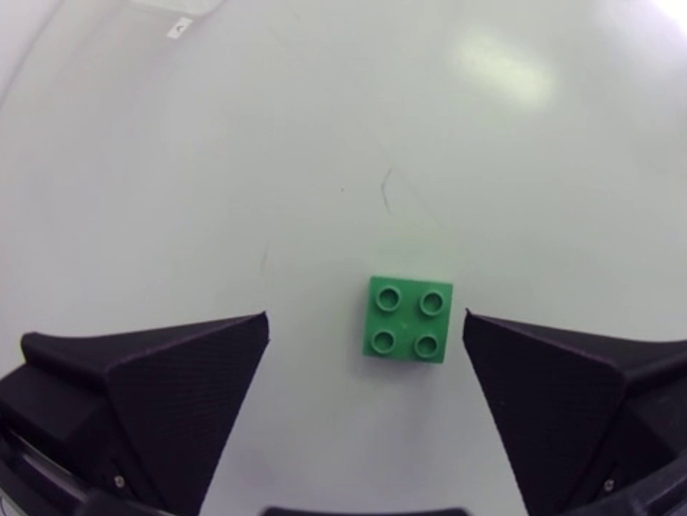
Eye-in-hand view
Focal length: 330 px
The green brick appears at a camera distance of 123 millimeters.
The true width of the green brick is 32 millimeters.
